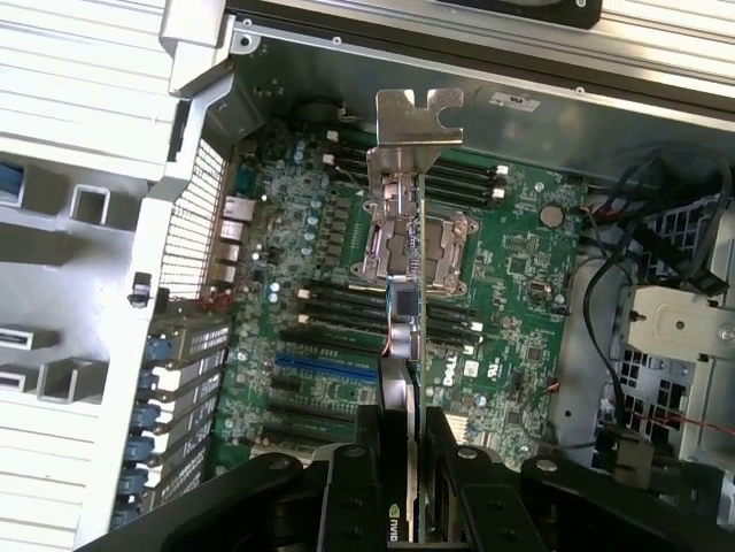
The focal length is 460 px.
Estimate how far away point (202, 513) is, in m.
0.087
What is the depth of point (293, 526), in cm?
10.2
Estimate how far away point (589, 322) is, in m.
0.363
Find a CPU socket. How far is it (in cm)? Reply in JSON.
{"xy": [448, 230], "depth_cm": 38.9}
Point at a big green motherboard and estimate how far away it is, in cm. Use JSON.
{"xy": [503, 224], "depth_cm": 39.5}
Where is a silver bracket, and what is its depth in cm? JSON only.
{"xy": [667, 322], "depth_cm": 31.7}
